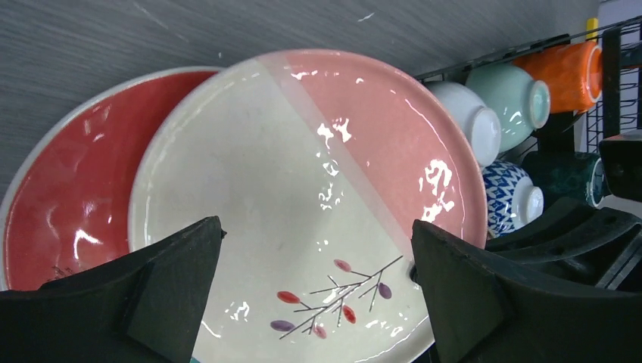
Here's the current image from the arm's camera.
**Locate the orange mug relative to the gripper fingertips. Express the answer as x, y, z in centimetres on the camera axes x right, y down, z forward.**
[30.6, -16.1, 24.8]

